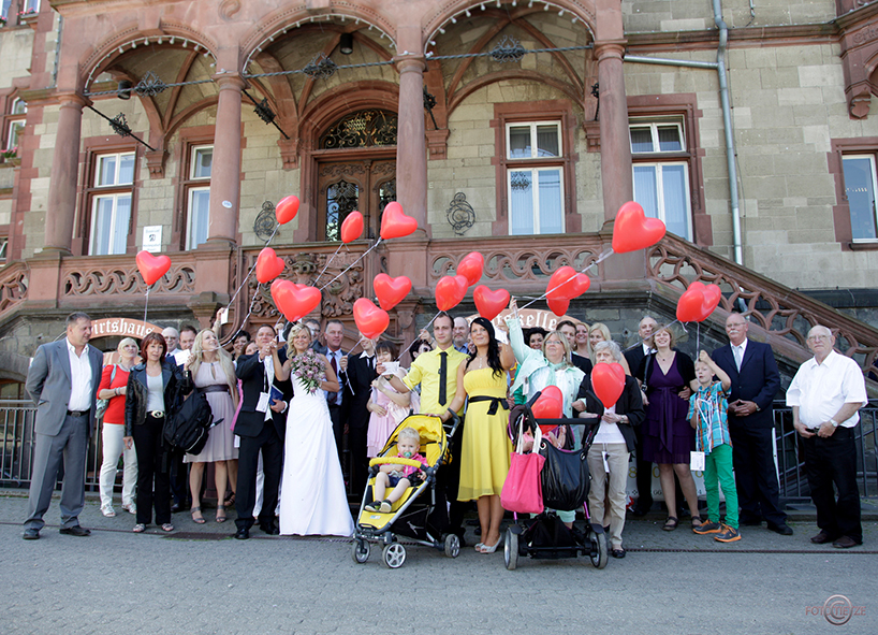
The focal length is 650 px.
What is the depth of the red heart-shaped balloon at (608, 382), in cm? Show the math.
Edges: (606, 363), (606, 407)
Physical size: about 36.1 cm
Apparent size = 407 - 363 = 44 px
Distance from the camera = focal length * physical size / apparent size = 650 * 36.1 / 44 = 533.3 cm
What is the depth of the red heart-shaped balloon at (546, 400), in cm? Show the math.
Edges: (548, 385), (548, 418)
Physical size: about 25.8 cm
Apparent size = 418 - 385 = 33 px
Distance from the camera = focal length * physical size / apparent size = 650 * 25.8 / 33 = 508.2 cm
